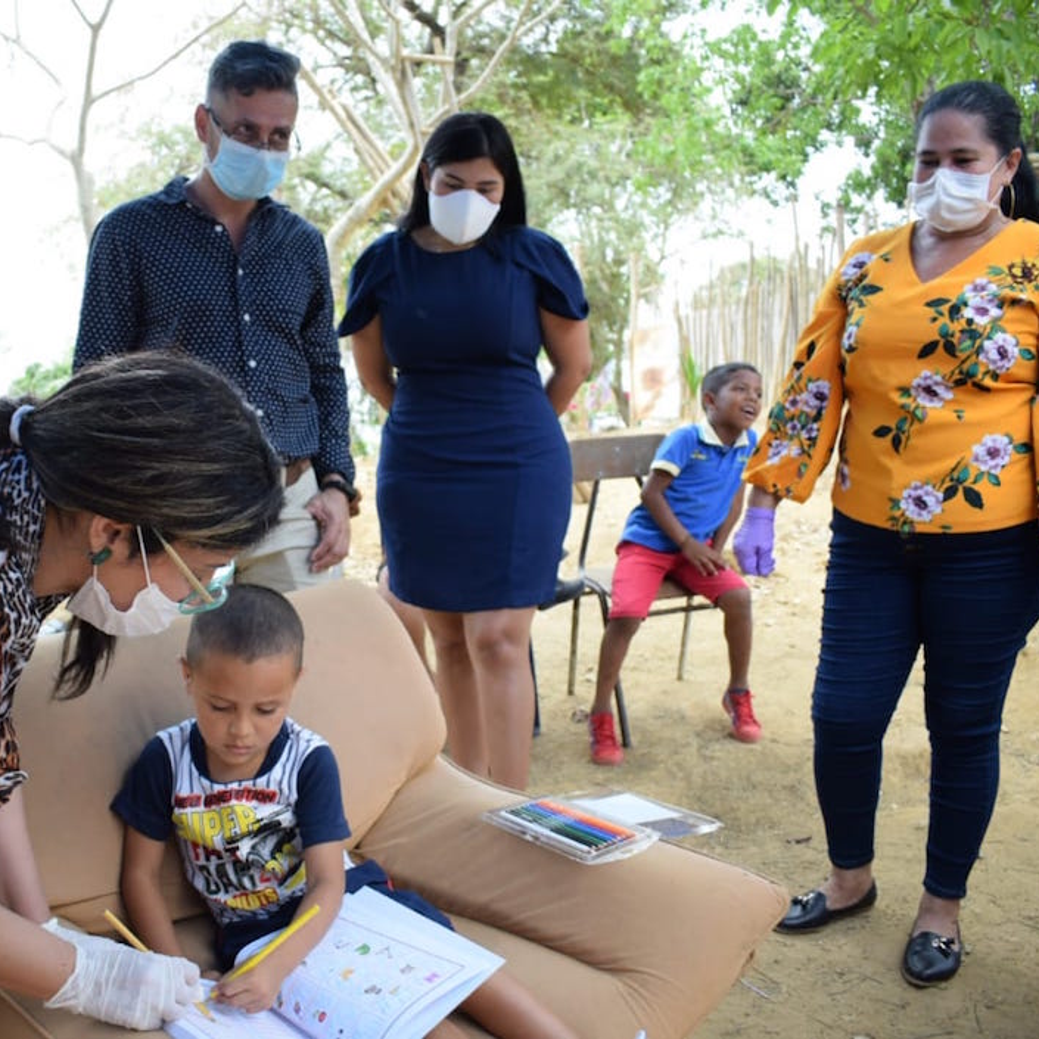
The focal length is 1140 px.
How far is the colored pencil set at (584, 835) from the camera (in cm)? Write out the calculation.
Opposite edges: (489, 814), (658, 838)
Physical size ≈ 31.7 cm
Size in the image = √((658 - 489)² + (838 - 814)²) = 171 px
Distance = focal length · physical size / size in the image = 1140 · 31.7 / 171 = 211.3 cm
